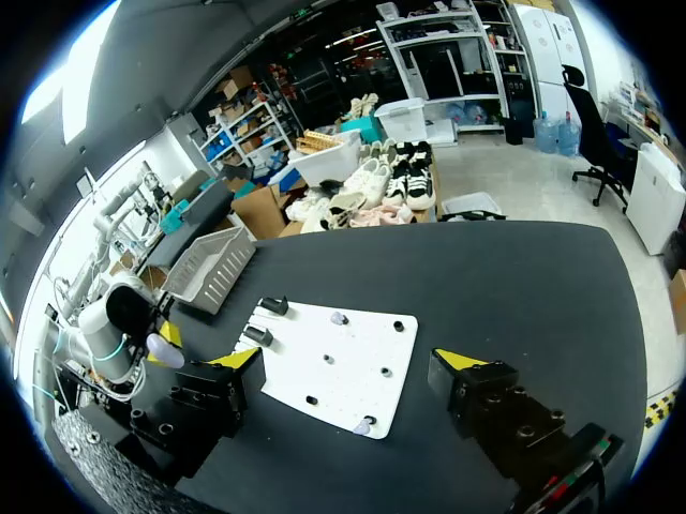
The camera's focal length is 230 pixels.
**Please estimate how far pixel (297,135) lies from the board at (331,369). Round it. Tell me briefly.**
Just about 146 inches.

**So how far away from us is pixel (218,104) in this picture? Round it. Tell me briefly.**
Somewhere near 114 inches.

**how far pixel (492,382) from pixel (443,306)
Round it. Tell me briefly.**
About 9 inches apart.

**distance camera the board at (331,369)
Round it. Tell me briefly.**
The camera is 11 inches from the board at (331,369).

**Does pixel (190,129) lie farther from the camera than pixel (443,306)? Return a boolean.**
true

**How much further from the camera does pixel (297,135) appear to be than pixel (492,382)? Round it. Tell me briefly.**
120 inches.

